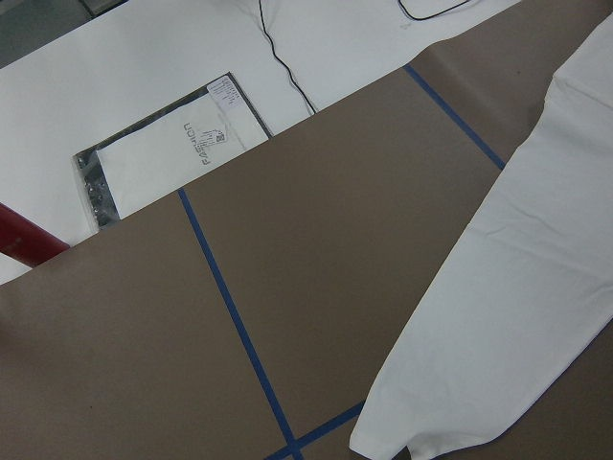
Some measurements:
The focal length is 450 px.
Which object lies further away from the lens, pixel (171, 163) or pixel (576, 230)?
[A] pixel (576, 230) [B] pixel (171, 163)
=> B
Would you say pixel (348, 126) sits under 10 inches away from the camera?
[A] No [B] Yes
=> A
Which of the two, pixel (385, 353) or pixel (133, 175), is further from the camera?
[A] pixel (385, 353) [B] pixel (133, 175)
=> B
